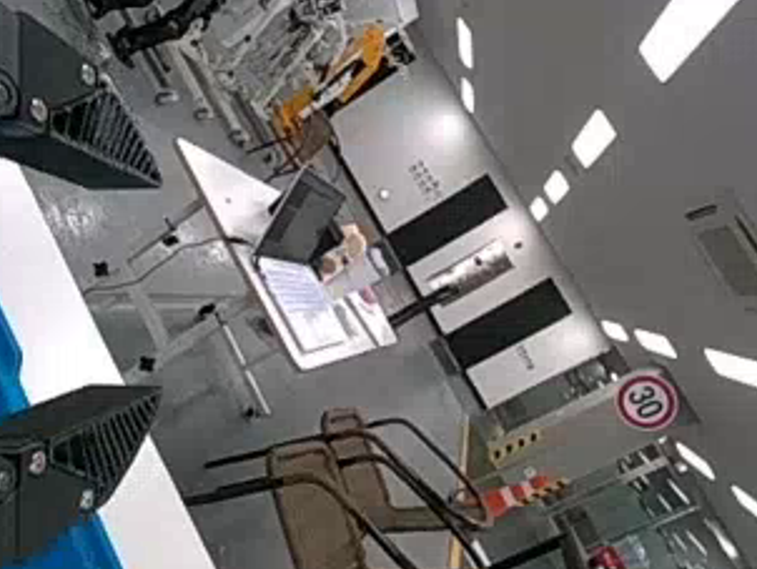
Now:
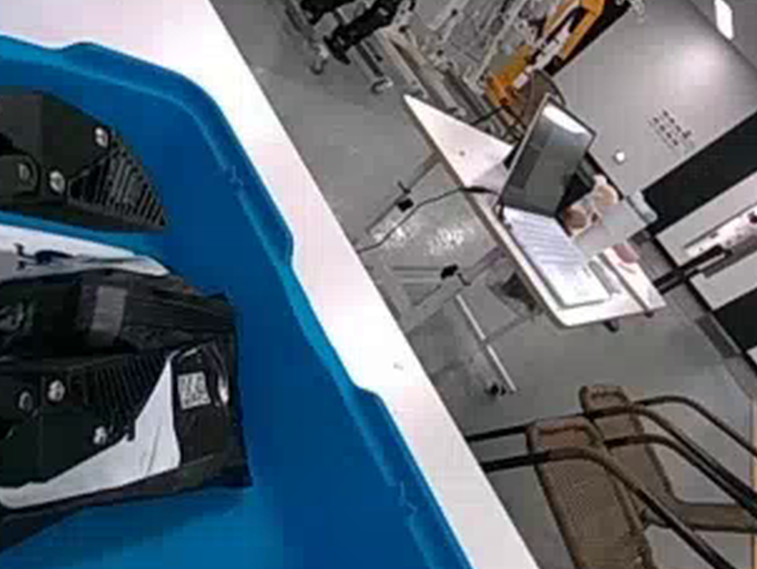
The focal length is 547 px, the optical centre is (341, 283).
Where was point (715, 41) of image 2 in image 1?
[460, 110]
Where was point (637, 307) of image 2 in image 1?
[372, 345]
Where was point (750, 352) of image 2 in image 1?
[468, 370]
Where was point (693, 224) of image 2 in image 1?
[434, 261]
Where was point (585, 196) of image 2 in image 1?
[334, 248]
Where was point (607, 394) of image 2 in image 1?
[346, 417]
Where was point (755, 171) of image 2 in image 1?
[481, 223]
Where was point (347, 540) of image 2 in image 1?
out of view
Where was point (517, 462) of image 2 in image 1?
[257, 488]
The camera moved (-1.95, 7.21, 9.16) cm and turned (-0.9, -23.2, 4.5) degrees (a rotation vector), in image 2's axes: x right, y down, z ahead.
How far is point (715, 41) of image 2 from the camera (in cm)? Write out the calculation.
Same point in image 1: (460, 110)
Lens distortion: small
Without the rotation = (460, 110) rotated by (0.9, 23.2, -4.5) degrees = (713, 45)
Parallax in y = 45 - 41 = 4 px, too small to triangulate
Depth by eye ≈ 695.6 cm
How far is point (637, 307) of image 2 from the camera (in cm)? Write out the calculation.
Same point in image 1: (372, 345)
Lens distortion: small
Without the rotation = (372, 345) rotated by (0.9, 23.2, -4.5) degrees = (618, 331)
Parallax in y = 331 - 307 = 24 px
Pixels from centre = 331 - 283 = 48 px
Depth = (focal length × move down - pixels from centre × move ahead) / parallax = (547 × 7.21 - 48 × 9.16) / 24 = (3943.87 - 439.68) / 24 = 3504.19 / 24 = 146.0 cm
